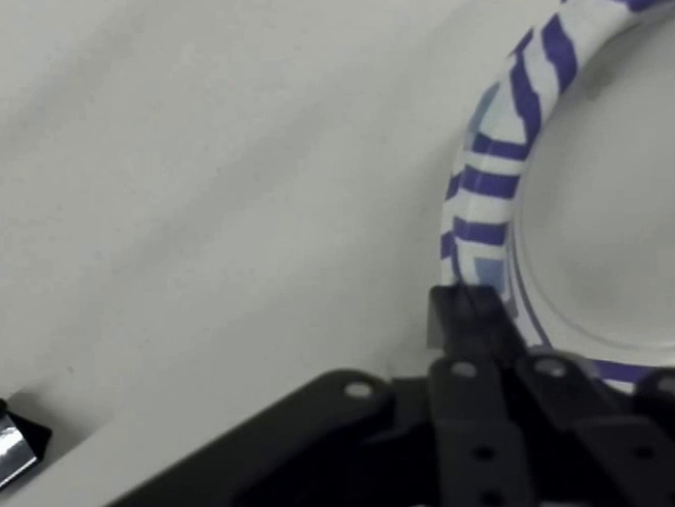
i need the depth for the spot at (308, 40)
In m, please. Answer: 0.188 meters.
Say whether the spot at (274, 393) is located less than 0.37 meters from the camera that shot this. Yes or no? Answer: Yes.
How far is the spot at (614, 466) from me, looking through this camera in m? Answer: 0.096 meters.
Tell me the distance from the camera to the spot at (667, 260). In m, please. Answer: 0.226 meters.
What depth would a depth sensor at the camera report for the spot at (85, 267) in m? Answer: 0.200 meters.
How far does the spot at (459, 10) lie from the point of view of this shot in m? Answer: 0.191 meters.
